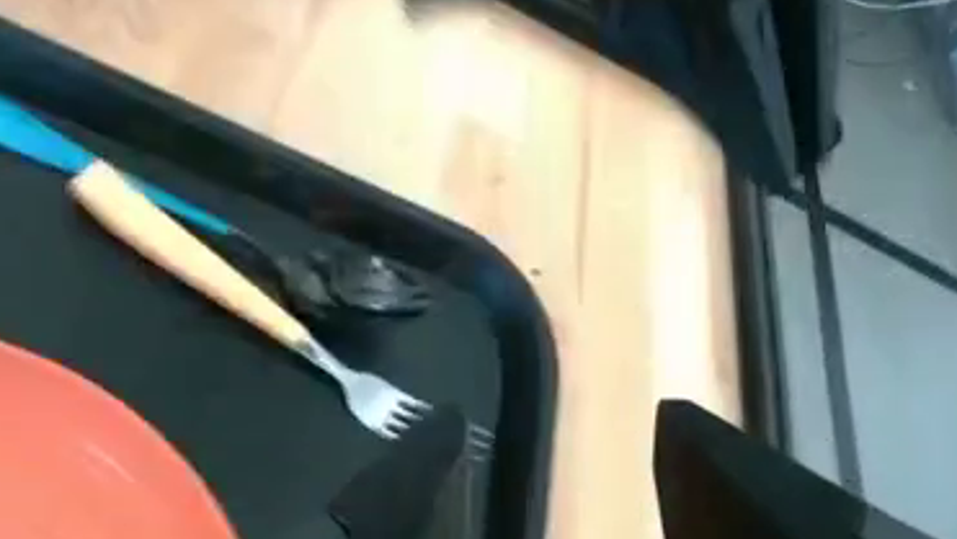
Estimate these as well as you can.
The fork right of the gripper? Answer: no
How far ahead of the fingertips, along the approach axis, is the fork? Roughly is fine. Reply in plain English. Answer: Estimated 23 cm.
